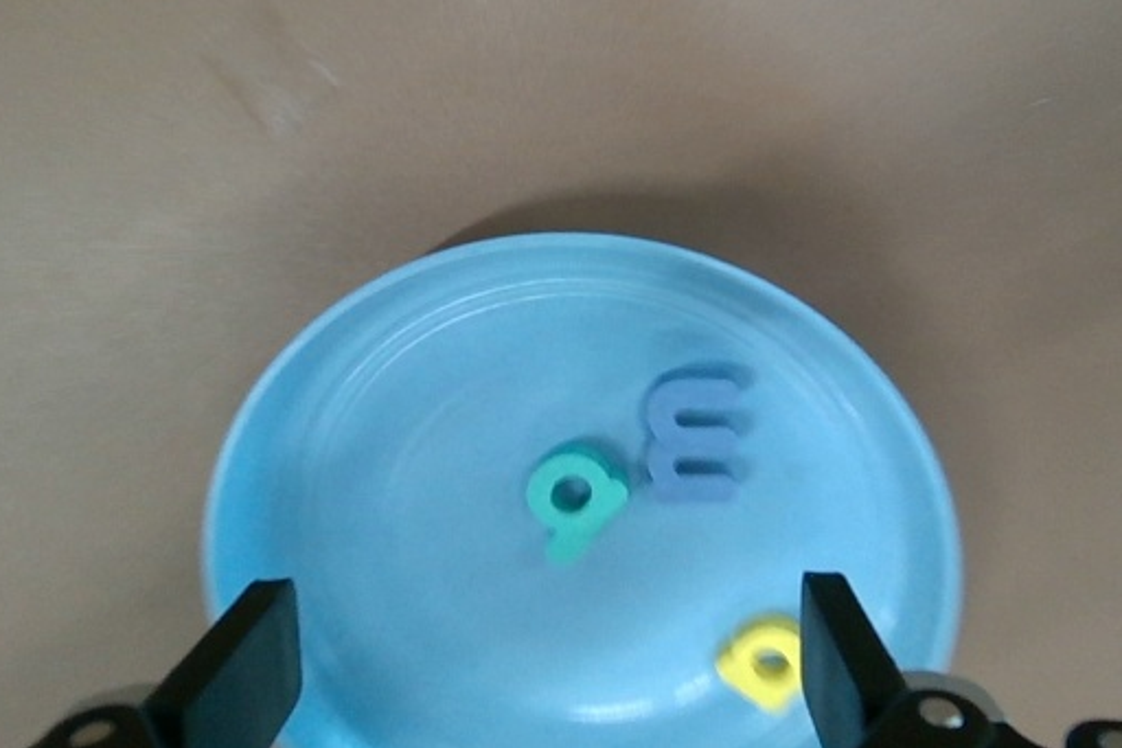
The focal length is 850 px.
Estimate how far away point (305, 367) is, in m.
0.215
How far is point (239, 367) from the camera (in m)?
0.236
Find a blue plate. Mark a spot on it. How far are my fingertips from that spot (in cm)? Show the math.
Where the fingertips would meet: at (554, 592), depth: about 16.4 cm
Blue plate: at (481, 661), depth: about 25.2 cm
Ahead = object depth - fingertip depth = 25.2 - 16.4 = 8.8 cm
Right of the fingertips: about -2.7 cm
Down from the fingertips: about 5.4 cm
Distance = sqrt(ahead^2 + right^2 + down^2) = sqrt(8.8^2 + (-2.7)^2 + 5.4^2) = 10.7 cm
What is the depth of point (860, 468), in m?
0.227
